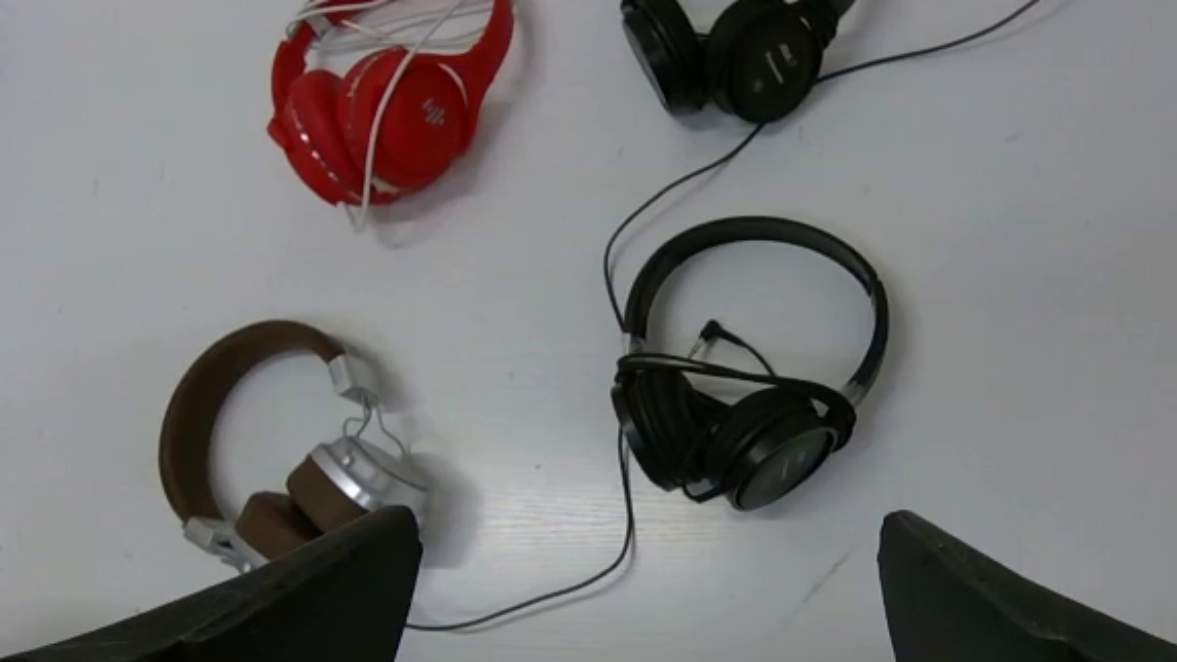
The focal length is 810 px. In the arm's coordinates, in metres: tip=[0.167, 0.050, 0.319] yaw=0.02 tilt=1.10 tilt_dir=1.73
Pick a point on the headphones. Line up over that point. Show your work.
Headphones: at (754, 64)
Where the gripper would land: (817, 574)
Offset right in the picture: about -0.021 m
Offset up in the picture: about 0.284 m
Picture right, in the arm's axes = (cos(yaw), sin(yaw)) = (cos(0.02), sin(0.02)) = (1.000, 0.020)
Picture up, in the arm's axes = (-sin(yaw), cos(yaw)) = (-0.020, 1.000)
Move = offset right * picture right + offset up * picture up = -0.021 * (1.000, 0.020) + 0.284 * (-0.020, 1.000) = (-0.027, 0.284) m
Goal = tip + move = (0.167, 0.050) + (-0.027, 0.284) = (0.140, 0.334) m
Length of the move = sqrt((-0.027)^2 + 0.284^2) = 0.285 m
Lined up before moving (within 0.02 m)? 0.285 >= 0.02, so no
